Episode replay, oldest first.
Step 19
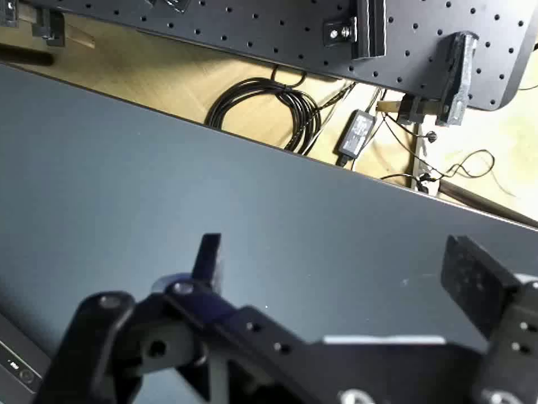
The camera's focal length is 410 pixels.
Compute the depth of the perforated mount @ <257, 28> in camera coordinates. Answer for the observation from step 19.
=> 48.9 centimetres.
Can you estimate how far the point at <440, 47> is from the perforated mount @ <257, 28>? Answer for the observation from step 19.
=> 22.1 centimetres.
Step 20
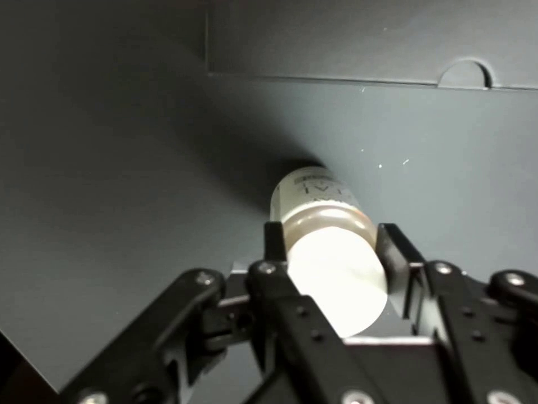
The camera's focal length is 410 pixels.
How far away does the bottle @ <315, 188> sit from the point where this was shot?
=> 21.2 centimetres.
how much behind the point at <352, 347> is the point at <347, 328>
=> 6.0 centimetres.
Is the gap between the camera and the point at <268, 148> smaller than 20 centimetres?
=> Nope.
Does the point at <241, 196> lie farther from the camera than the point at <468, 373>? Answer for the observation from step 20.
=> Yep.
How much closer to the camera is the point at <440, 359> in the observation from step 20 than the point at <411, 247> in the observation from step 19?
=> 46.3 centimetres.
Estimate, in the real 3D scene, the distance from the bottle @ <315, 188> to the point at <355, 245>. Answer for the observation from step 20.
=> 6.1 centimetres.
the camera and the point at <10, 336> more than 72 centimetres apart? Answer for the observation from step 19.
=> Nope.
